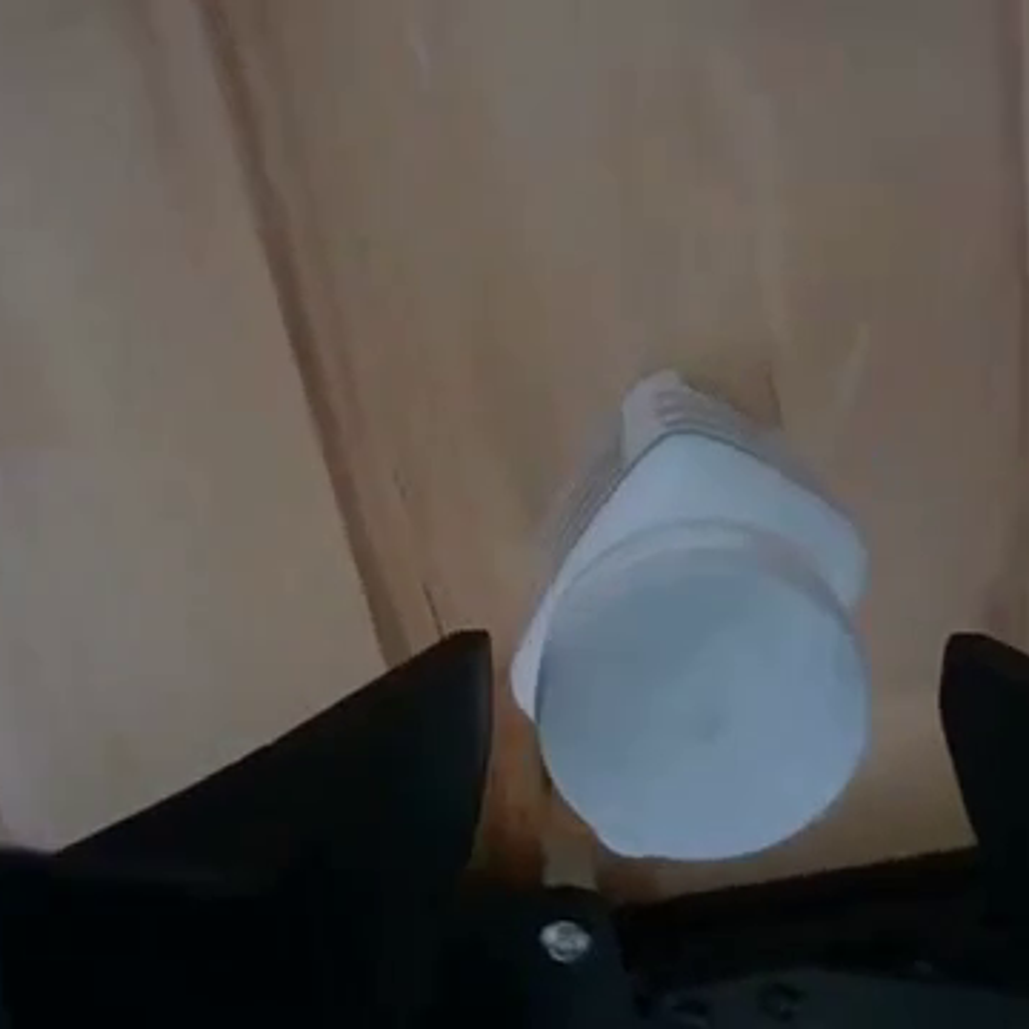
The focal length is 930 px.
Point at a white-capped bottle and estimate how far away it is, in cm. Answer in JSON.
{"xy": [693, 664], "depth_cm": 10.5}
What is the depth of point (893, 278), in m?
0.17
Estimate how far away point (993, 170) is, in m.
0.17
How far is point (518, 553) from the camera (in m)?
0.19
